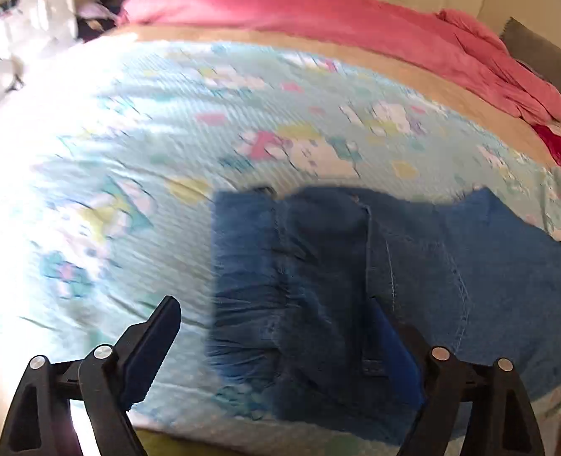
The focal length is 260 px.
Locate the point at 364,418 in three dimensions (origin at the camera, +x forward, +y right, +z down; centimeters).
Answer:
(11.5, 5.0, 11.0)

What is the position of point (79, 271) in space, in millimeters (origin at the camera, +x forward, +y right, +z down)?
(148, -148, 31)

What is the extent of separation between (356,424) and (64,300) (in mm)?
214

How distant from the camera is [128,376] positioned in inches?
2.28

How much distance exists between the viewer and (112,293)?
14.4 centimetres

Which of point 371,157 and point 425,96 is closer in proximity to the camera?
point 371,157

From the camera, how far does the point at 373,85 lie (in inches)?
14.96

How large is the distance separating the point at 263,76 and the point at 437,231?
0.320 m

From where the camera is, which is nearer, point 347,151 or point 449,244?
point 449,244

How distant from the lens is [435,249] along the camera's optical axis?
7.34 inches

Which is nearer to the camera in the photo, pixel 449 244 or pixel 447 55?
pixel 449 244

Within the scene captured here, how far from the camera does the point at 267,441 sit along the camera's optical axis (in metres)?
0.112

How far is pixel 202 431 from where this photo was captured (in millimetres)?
109

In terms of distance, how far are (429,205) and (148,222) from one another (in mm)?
249

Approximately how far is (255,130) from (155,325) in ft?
0.748

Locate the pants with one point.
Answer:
(355, 284)

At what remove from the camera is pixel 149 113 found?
0.265 m

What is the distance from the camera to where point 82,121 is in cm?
25.3
